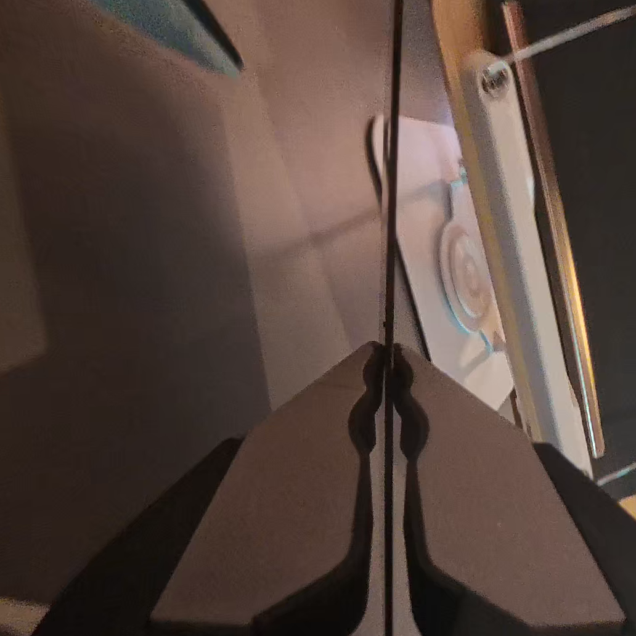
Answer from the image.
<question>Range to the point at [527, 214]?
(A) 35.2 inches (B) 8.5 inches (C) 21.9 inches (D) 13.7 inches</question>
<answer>B</answer>
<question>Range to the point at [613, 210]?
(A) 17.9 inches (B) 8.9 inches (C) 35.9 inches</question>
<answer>B</answer>
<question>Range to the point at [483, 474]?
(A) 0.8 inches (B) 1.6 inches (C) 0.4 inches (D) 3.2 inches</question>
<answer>D</answer>
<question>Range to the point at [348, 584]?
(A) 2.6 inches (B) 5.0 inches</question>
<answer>A</answer>
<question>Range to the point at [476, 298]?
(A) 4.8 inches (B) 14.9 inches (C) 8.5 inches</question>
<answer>B</answer>
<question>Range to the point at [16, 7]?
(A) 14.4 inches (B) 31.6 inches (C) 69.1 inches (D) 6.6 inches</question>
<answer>D</answer>
